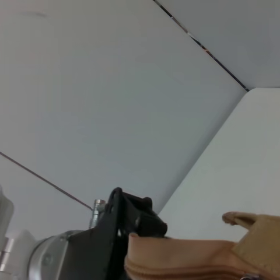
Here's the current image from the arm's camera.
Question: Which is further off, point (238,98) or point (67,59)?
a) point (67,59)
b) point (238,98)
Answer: b

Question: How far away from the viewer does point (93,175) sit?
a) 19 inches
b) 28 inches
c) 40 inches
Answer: b

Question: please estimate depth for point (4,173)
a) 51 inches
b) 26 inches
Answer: b

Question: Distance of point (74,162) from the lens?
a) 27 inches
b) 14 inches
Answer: a

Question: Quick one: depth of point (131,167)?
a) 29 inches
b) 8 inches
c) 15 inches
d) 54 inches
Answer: a

